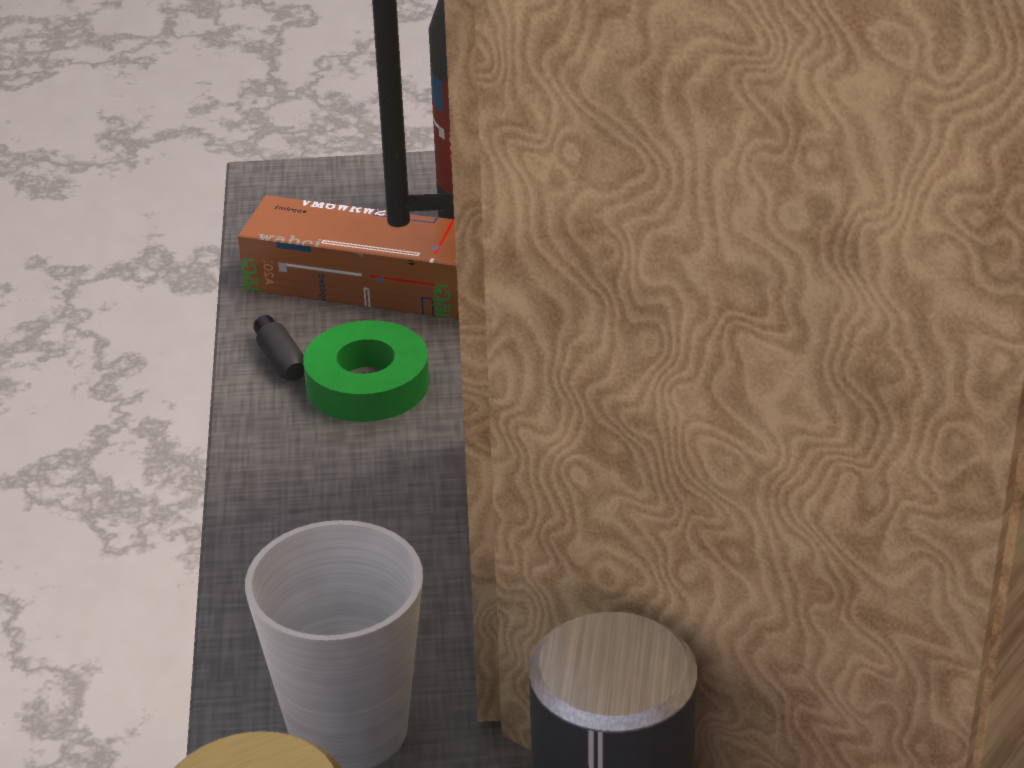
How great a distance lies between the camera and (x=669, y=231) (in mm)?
765

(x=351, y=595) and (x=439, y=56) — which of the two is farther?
(x=439, y=56)

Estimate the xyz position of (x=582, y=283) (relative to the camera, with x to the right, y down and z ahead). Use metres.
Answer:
(0.026, -0.037, 0.806)

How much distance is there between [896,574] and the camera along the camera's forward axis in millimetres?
783

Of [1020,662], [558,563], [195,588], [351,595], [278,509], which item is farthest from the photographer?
[195,588]

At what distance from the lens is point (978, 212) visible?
68.0 cm

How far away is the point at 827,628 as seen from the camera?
820 mm

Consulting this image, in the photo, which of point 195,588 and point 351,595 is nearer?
point 351,595

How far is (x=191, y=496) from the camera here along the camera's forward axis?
7.935 ft

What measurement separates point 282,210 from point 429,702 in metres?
0.380

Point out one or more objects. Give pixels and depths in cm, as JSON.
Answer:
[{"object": "cup", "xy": [342, 671], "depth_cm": 92.3}]

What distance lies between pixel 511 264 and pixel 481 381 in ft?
0.225

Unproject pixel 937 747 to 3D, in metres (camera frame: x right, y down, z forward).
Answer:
(0.160, 0.137, 0.817)

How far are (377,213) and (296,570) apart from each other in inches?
13.86

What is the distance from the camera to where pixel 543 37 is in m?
0.755

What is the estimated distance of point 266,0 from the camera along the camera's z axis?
11.071 feet

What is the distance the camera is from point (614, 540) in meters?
0.870

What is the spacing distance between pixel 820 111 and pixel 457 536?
17.78 inches
